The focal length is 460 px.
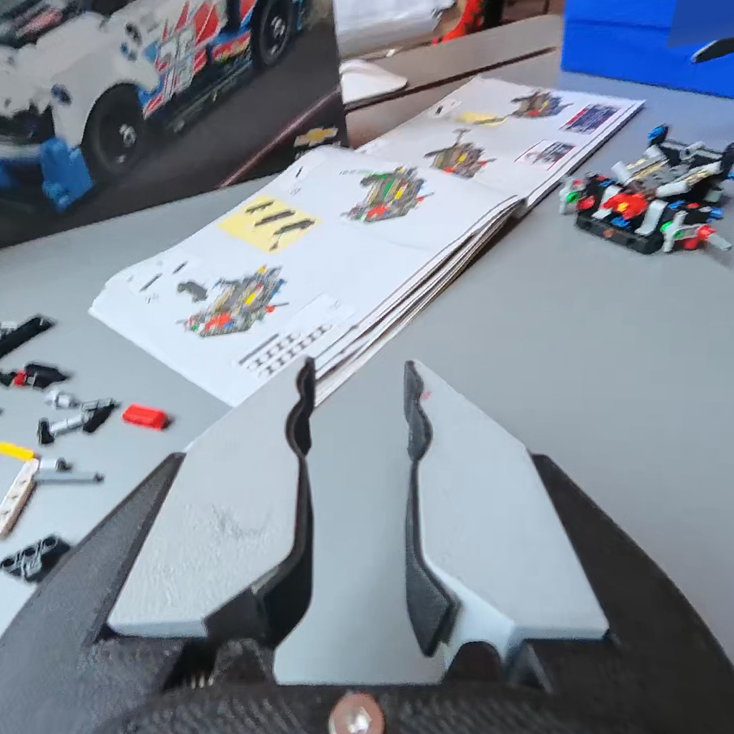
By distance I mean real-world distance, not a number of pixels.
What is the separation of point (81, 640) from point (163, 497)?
0.087 feet

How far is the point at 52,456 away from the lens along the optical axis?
0.735 feet

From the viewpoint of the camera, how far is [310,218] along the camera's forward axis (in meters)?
0.37

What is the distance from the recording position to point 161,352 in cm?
27.4

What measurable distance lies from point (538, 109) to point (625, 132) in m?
0.09

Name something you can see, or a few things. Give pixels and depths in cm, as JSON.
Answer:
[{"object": "blue bin", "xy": [630, 3], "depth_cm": 51.6}, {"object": "booklet", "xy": [348, 239], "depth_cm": 34.0}]

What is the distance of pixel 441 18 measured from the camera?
1.802 feet

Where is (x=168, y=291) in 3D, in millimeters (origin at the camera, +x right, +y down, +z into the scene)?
(-137, -50, 319)

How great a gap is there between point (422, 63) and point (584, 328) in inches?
23.17

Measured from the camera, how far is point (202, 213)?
405 mm

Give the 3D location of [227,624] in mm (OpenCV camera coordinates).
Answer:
(-20, 37, 61)

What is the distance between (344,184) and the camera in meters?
0.39

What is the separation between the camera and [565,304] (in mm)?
280

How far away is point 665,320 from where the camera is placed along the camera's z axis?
0.26 metres
